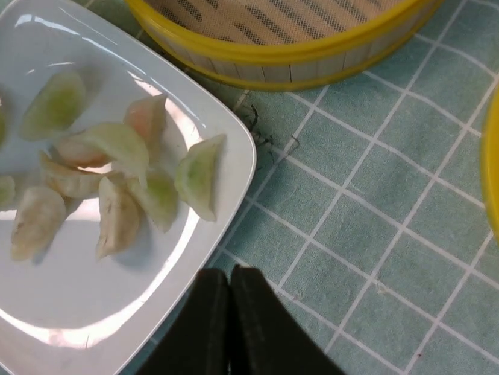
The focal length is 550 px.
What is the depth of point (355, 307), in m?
0.361
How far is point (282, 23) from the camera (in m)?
0.373
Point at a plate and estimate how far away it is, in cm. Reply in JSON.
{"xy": [62, 313], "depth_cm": 39.0}
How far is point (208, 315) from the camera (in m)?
0.092
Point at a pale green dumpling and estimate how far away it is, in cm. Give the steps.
Position in the image: (193, 180)
Endpoints: (176, 172), (213, 177)
Span in the image = √((213 − 176)² + (177 − 172)²) = 37 px
Real span ≈ 2.6 cm
Depth = focal length × real span ÷ span in the image = 550 × 2.6 ÷ 37 = 38.6 cm
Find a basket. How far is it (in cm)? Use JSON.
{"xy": [332, 40], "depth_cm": 32.1}
